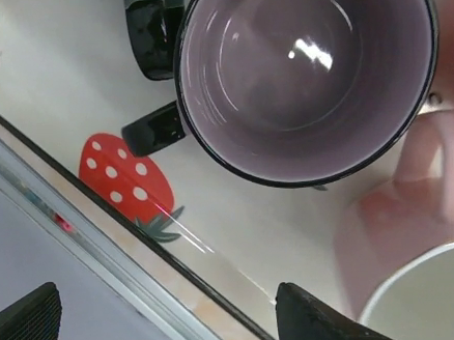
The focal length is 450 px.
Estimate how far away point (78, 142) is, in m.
0.27
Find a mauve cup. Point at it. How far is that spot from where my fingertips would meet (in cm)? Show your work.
Where the fingertips would meet: pixel (168, 295), depth: about 14.9 cm
Mauve cup: pixel (305, 61), depth: about 23.1 cm
Ahead = object depth - fingertip depth = 23.1 - 14.9 = 8.2 cm
Right of the fingertips: about 7.1 cm
Down from the fingertips: about -11.1 cm
Straight-line distance = sqrt(ahead^2 + right^2 + down^2) = sqrt(8.2^2 + 7.1^2 + (-11.1)^2) = 15.5 cm
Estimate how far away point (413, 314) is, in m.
0.18
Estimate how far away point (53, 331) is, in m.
0.14
